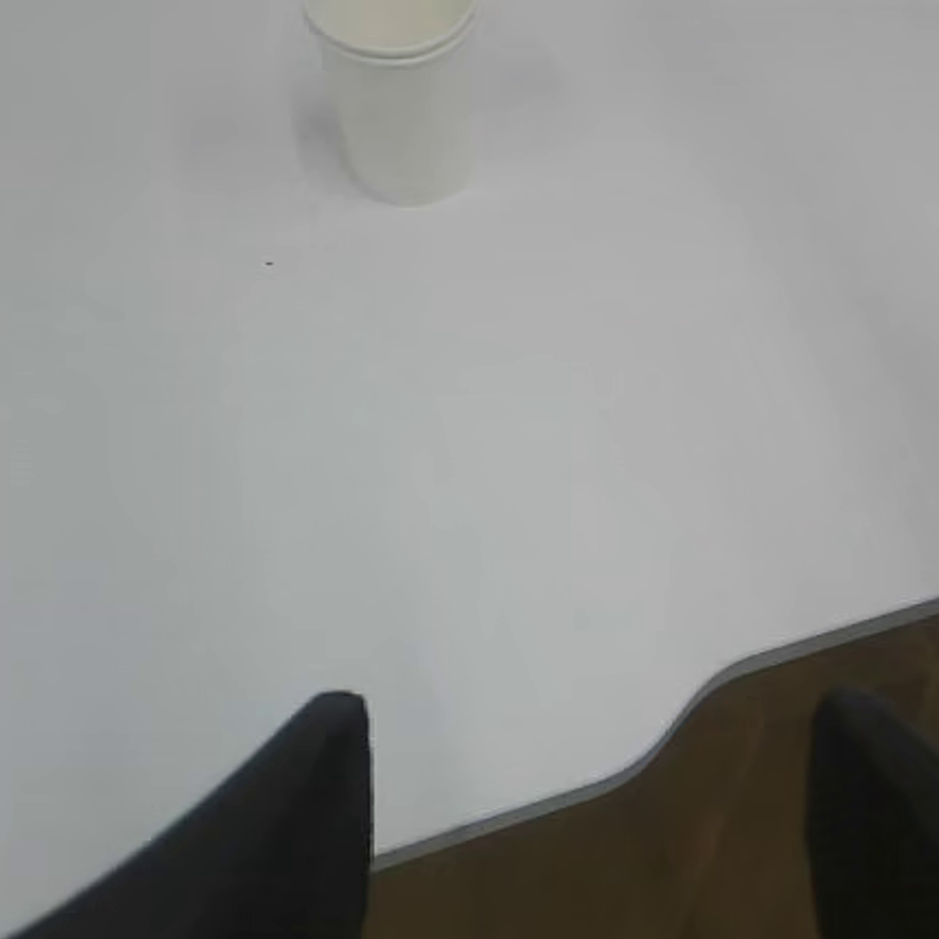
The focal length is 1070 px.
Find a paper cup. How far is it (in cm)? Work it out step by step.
Pixel: (399, 99)
Opposite edges: (331, 102), (471, 102)
Span in the image = 471 − 331 = 140 px
True span ≈ 5.7 cm
Depth = focal length × true span ÷ span in the image = 1070 × 5.7 ÷ 140 = 43.6 cm
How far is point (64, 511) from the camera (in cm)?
39.0
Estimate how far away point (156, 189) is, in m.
0.478
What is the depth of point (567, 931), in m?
0.955
